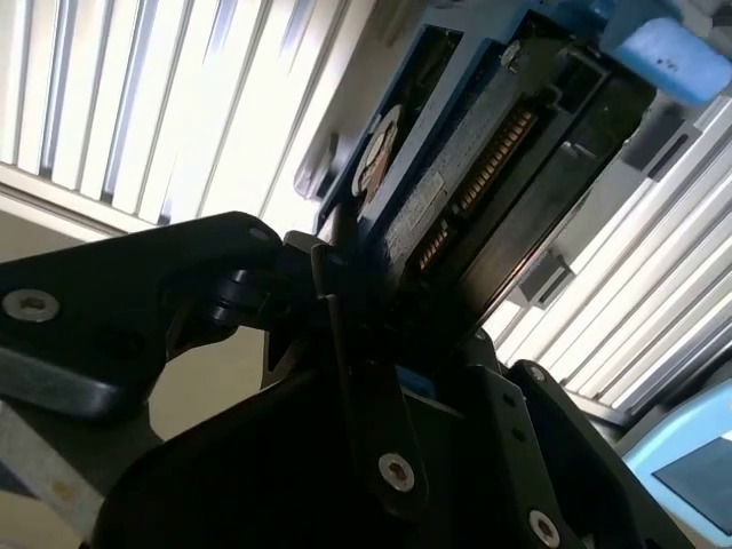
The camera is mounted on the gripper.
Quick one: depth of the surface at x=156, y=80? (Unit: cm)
27.9
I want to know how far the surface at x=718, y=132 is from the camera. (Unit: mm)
288
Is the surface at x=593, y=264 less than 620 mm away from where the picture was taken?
yes
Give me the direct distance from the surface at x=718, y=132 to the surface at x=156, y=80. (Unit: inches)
14.1
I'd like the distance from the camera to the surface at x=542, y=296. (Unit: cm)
32.6
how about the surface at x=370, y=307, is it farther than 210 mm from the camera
no
